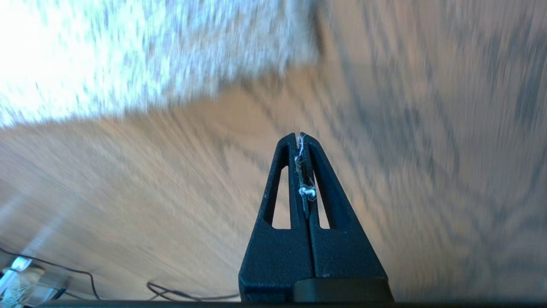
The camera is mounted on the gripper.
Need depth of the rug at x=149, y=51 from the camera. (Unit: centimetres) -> 15.7 cm
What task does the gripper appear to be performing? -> Holding a small shiny object
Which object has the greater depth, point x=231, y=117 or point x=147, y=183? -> Point x=147, y=183
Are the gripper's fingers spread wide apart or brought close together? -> The gripper's fingers are brought close together.
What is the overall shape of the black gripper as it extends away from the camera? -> The black gripper has a tapering, roughly triangular shape that narrows towards its tip.
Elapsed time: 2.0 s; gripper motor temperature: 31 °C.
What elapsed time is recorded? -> The recorded elapsed time is 2.0 s.
